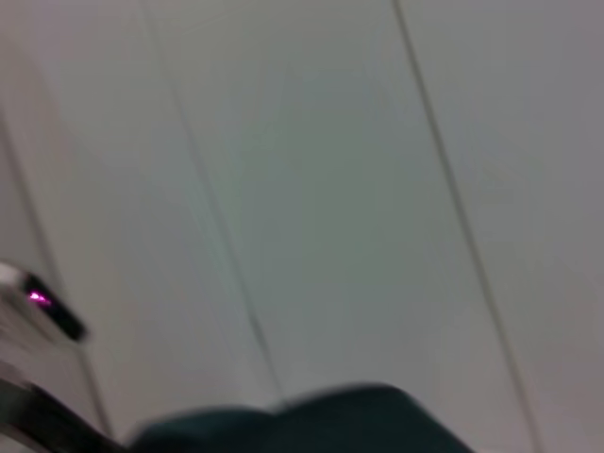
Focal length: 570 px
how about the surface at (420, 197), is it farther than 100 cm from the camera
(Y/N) N.
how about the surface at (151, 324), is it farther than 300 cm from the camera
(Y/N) N.
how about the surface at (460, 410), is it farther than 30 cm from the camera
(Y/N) Y.
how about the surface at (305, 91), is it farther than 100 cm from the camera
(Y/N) N.
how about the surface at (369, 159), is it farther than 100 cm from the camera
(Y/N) N.
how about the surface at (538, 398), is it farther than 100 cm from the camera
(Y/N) N.
